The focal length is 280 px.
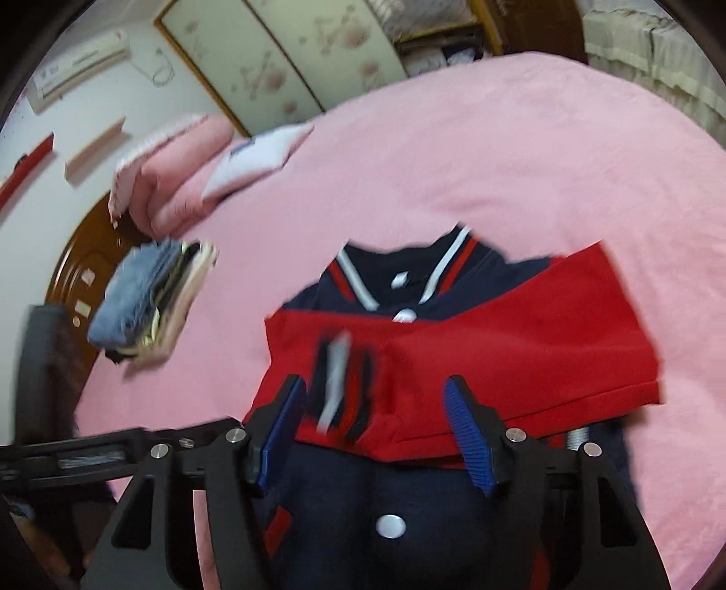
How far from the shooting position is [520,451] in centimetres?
6.6

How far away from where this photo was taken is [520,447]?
2.67 inches

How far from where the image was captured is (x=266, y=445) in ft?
0.245

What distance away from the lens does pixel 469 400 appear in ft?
0.321

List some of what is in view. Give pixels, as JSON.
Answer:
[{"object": "pink bed", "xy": [521, 150]}, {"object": "striped cuff", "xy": [338, 376]}]

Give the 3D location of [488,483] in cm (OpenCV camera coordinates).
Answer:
(3.6, 5.1, 6.4)

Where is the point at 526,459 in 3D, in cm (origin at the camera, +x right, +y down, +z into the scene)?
(4.7, 4.4, 6.2)

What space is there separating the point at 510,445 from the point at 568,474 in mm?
23

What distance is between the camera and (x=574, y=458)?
6.1 centimetres

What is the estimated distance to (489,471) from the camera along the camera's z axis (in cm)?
6.6

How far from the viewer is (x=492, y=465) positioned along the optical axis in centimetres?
6.6

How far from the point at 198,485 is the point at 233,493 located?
23mm

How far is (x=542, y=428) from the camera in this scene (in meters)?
0.122
